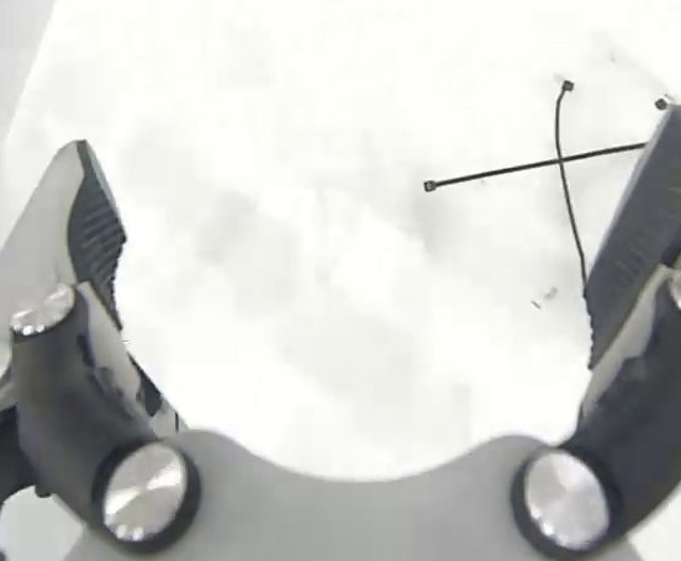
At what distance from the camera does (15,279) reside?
94mm

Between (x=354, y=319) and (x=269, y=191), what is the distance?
9.3 cm

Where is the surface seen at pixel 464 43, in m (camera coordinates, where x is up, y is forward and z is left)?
(0.120, 0.258, -0.064)

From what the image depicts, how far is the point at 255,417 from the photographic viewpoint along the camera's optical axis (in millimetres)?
376

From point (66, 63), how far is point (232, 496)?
495 mm

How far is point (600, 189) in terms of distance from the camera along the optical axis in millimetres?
238

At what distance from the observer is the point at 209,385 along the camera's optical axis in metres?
0.40

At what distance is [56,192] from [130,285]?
1.127 feet

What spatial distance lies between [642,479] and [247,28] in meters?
0.34

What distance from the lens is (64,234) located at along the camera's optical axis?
0.319 feet

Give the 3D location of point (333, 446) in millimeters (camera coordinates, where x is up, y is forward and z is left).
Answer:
(-83, 346, 3)

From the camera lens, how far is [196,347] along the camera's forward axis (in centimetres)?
39.9

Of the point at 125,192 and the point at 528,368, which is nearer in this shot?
the point at 528,368

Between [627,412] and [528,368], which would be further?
[528,368]

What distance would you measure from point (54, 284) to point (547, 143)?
21.9 cm

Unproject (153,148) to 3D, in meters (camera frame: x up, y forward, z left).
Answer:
(0.099, 0.401, 0.138)

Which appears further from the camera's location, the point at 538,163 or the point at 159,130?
the point at 159,130

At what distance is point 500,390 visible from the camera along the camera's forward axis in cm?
28.4

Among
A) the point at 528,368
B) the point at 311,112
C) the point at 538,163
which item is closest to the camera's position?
the point at 538,163

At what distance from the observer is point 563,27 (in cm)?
23.0

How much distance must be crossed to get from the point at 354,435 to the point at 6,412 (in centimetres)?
26.2

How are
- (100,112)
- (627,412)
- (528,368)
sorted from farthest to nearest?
(100,112), (528,368), (627,412)

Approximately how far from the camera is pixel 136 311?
43.1 cm
